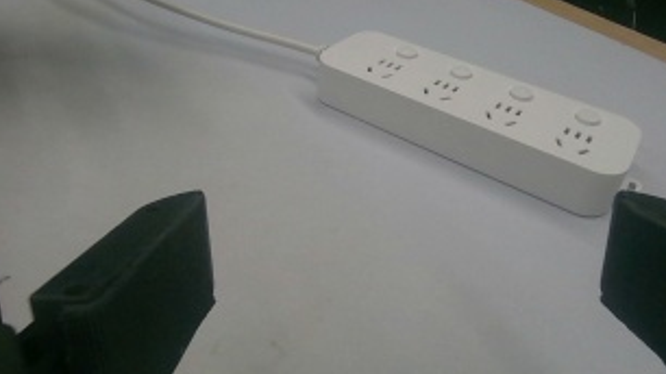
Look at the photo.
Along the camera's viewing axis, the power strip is 25.5 centimetres out.
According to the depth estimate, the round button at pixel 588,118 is 27.5 centimetres from the camera.
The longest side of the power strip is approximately 19.6 centimetres.
